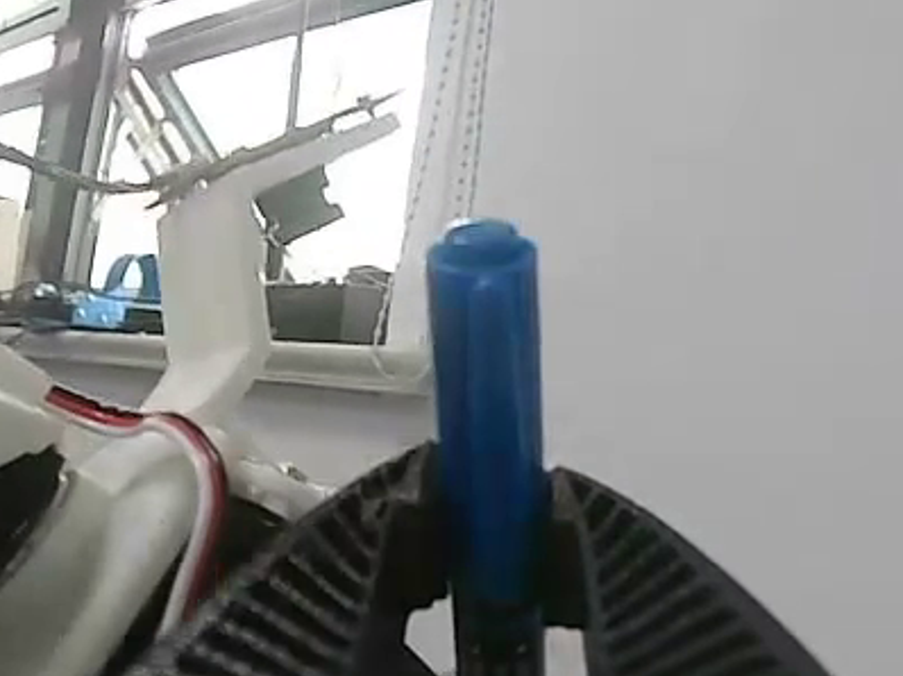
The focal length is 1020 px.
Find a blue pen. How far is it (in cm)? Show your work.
Location: (484, 262)
Endpoints: (448, 521), (548, 516)
Span in the image = √((548 - 448)² + (521 - 516)²) = 100 px
Actual span ≈ 1.2 cm
Depth = focal length × actual span / span in the image = 1020 × 1.2 / 100 = 12.2 cm
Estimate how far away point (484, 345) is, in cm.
11.5
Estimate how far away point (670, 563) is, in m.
0.105
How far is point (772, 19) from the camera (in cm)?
57.5
